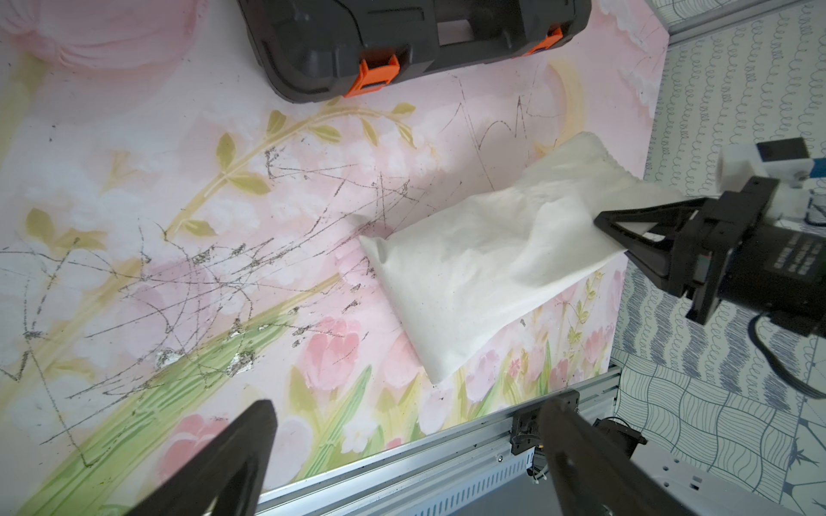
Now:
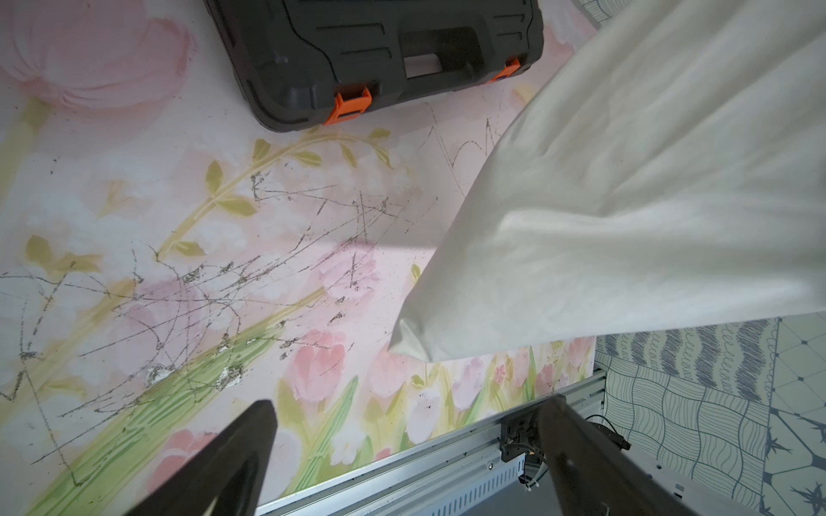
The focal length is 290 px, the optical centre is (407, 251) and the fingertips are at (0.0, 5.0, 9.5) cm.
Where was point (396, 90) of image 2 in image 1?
[425, 59]
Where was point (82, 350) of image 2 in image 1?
[89, 331]
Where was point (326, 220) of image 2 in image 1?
[344, 202]
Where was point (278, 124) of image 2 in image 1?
[295, 94]
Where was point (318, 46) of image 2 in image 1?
[343, 2]
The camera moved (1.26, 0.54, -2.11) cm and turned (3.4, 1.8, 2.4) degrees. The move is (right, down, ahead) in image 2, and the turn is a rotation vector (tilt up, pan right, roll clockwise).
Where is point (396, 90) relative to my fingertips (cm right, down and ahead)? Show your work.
In image 1: (425, 59)
Lens distortion: small, but non-square pixels can throw off triangulation
Depth ≈ 26.2 cm
Right of the camera ≈ -1.1 cm
Down from the camera ≈ -13.6 cm
Offset = (right, down, depth) − fingertips = (-1.1, -13.6, 26.2) − (0.0, 5.0, 9.5) = (-1.1, -18.6, 16.7) cm
Between the fingers? no
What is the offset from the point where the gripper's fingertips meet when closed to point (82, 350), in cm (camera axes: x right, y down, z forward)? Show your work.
In image 1: (89, 331)
Lens distortion: small, but non-square pixels can throw off triangulation
Depth ≈ 21.0 cm
Right of the camera ≈ -23.6 cm
Down from the camera ≈ 6.8 cm
Offset = (right, down, depth) − fingertips = (-23.6, 6.8, 21.0) − (0.0, 5.0, 9.5) = (-23.6, 1.8, 11.5) cm
Between the fingers? no
